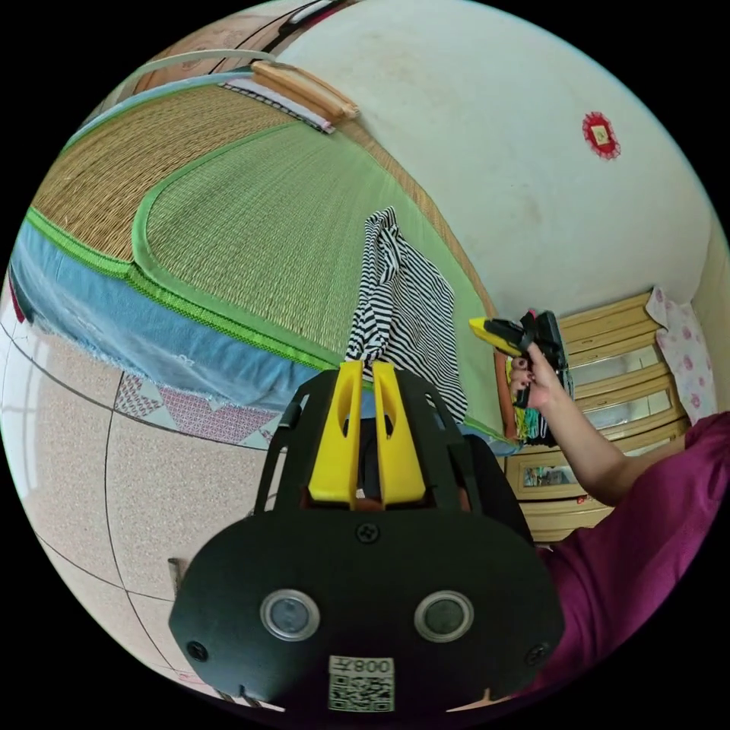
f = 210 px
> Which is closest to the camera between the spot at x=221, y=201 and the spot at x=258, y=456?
the spot at x=221, y=201
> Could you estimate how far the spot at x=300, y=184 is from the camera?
approximately 0.369 m
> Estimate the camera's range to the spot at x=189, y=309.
approximately 0.191 m
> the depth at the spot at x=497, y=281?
approximately 1.759 m
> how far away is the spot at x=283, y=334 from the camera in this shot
approximately 0.275 m
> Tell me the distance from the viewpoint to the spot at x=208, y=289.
approximately 0.208 m
